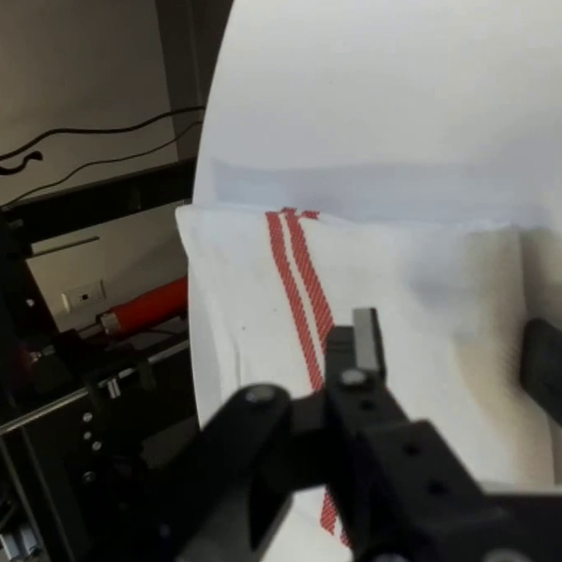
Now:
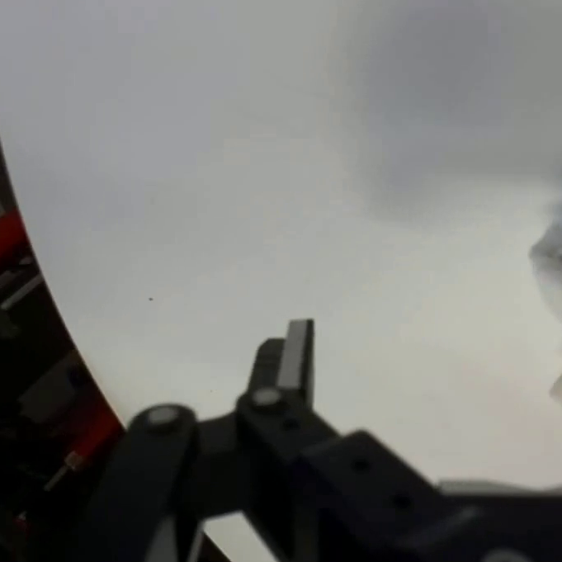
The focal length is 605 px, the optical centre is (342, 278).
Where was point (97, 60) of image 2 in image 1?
[280, 184]
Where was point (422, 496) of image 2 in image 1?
on the gripper
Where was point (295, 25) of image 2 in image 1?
[449, 199]
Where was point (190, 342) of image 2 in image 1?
hidden
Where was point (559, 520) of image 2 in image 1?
on the gripper
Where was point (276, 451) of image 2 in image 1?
on the gripper
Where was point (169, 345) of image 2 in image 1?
hidden
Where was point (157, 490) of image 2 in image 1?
on the gripper
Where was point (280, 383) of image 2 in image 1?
on the gripper
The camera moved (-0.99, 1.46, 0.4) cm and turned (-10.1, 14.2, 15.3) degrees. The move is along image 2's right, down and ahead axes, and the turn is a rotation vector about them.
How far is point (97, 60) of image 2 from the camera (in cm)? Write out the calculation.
Match in image 1: (280, 184)
Lens distortion: small
Without the rotation = (280, 184) rotated by (10.1, -14.2, -15.3) degrees = (75, 105)
Disparity in y = 105 - 60 = 45 px
Pixels from centre = 105 - 278 = -173 px
Depth = (focal length · move down - pixels from centre · move ahead) / disparity = (605 · 1.46 - (-173) · 0.4) / 45 = (883.3 - (-69.2)) / 45 = 952.5 / 45 = 21.2 cm
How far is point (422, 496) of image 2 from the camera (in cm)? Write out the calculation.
Match in image 1: it moves with the camera, so can't triangulate
Estimated depth ≈ 8.6 cm
